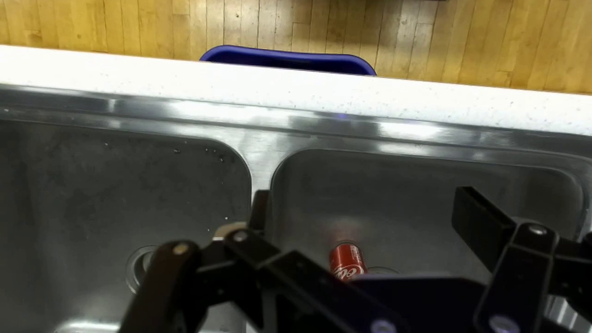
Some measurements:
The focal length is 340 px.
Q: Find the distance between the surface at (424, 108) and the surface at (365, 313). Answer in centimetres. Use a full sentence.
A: The Euclidean distance from the surface at (424, 108) to the surface at (365, 313) measures 31.4cm.
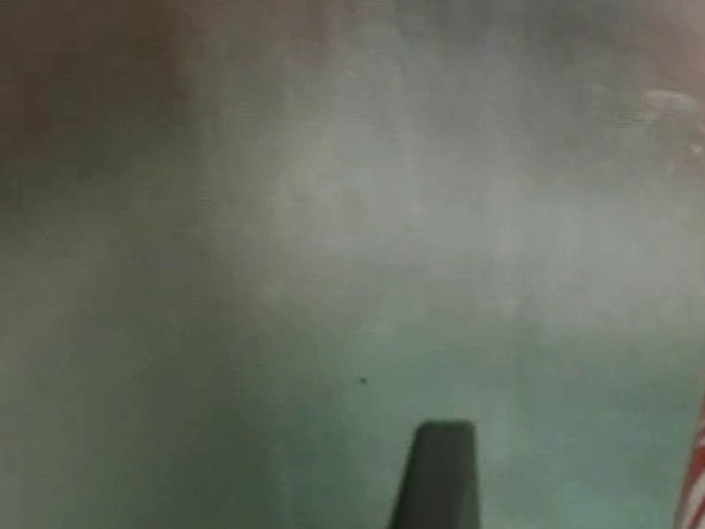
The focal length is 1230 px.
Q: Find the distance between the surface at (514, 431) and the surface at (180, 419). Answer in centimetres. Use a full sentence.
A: The Euclidean distance from the surface at (514, 431) to the surface at (180, 419) measures 7.2cm.
